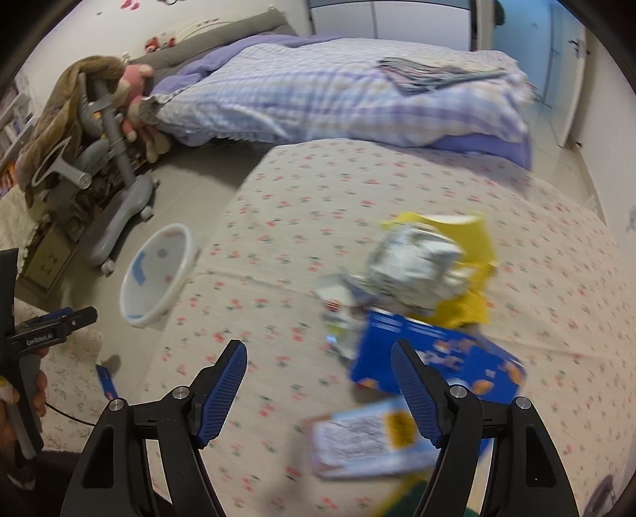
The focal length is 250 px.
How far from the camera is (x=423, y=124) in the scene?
0.30m

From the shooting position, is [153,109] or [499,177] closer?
[499,177]

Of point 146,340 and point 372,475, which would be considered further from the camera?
point 146,340

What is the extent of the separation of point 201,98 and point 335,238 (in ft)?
2.97

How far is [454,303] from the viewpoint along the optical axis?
0.634 ft

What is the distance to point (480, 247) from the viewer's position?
194mm

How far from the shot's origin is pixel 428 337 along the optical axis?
16.9cm

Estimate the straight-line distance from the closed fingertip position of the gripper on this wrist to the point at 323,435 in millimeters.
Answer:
75

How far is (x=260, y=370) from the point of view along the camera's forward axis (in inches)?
8.62

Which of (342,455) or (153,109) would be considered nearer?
(342,455)

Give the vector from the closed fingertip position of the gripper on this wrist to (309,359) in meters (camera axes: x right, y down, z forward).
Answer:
(-0.011, 0.037, 0.089)

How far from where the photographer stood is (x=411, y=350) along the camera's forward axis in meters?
0.10

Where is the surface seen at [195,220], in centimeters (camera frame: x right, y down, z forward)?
(-48.9, -23.3, 85.4)

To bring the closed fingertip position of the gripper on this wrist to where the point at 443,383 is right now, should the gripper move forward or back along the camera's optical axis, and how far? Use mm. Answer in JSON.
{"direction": "back", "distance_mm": 54}

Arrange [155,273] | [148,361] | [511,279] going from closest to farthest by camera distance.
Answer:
[511,279], [155,273], [148,361]

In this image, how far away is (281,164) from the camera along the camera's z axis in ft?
1.30

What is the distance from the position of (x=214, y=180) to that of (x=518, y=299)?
1149 mm

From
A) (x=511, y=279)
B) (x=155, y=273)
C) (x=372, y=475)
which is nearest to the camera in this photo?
(x=372, y=475)

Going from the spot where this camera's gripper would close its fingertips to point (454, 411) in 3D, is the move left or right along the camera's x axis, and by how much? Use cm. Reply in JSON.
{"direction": "right", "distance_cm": 4.3}

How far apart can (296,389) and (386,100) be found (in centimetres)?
43.9

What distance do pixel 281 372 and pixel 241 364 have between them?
120 millimetres

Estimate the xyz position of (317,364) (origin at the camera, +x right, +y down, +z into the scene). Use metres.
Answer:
(-0.003, 0.076, 0.215)

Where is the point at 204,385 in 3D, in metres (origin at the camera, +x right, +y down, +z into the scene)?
(-0.042, 0.038, 0.077)

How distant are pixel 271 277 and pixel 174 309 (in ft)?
0.48

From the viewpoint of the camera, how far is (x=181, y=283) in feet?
0.97

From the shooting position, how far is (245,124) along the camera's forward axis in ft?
1.97

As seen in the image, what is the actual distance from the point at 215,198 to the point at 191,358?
84.0 centimetres
